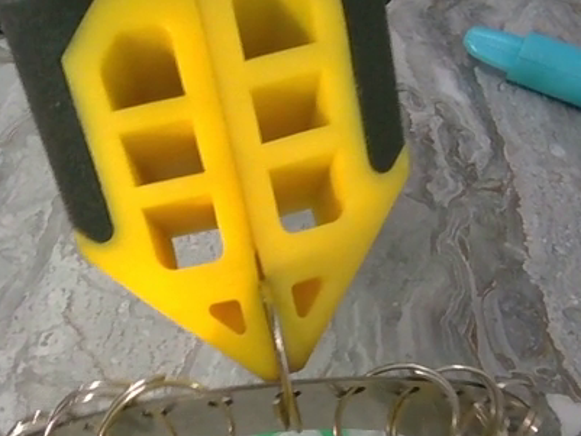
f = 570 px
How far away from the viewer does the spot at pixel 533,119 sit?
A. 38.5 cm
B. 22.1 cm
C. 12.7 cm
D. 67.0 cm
A
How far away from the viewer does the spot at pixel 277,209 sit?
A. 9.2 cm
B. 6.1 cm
A
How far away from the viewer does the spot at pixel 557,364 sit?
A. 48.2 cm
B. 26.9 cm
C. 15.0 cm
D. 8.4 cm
B
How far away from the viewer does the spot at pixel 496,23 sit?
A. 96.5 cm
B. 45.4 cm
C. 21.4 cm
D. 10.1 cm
B
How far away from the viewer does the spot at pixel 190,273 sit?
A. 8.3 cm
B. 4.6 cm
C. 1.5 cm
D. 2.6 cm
A
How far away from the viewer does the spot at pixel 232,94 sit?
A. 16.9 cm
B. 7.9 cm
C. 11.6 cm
B
